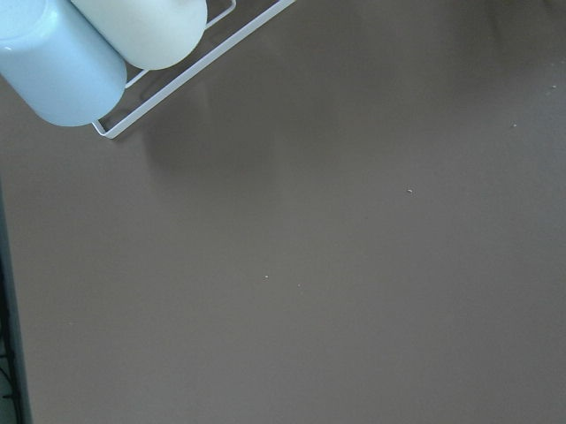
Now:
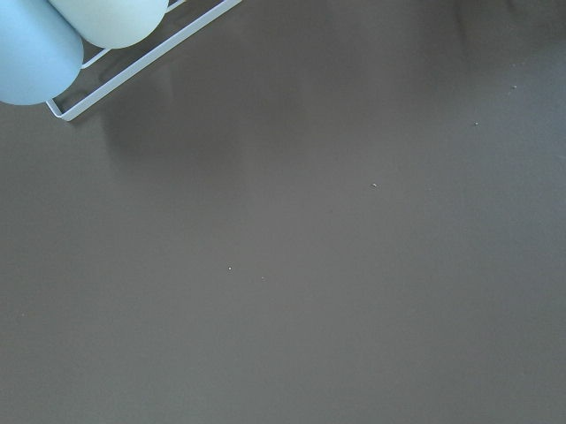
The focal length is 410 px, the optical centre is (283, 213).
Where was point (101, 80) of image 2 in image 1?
[141, 99]
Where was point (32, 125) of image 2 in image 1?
[79, 144]
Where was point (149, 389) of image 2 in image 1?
[191, 396]
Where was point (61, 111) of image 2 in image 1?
[105, 130]
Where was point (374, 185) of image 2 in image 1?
[410, 191]
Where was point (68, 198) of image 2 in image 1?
[113, 211]
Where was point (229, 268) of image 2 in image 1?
[267, 277]
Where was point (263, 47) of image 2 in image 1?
[295, 59]
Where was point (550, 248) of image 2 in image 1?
out of view
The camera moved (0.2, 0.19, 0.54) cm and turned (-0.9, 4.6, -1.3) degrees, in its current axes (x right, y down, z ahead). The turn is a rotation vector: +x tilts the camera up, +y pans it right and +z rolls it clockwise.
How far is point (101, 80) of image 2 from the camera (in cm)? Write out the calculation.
Same point in image 1: (141, 99)
Lens distortion: small
Without the rotation = (141, 99) rotated by (0.9, -4.6, 1.3) degrees = (105, 85)
Parallax in y = 85 - 80 = 5 px, too small to triangulate
Depth by eye ~ 37.3 cm
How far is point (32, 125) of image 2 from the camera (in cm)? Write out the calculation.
Same point in image 1: (79, 144)
Lens distortion: small
Without the rotation = (79, 144) rotated by (0.9, -4.6, 1.3) degrees = (37, 129)
Parallax in x = 37 - 32 = 5 px, too small to triangulate
Depth by eye ~ 37.6 cm
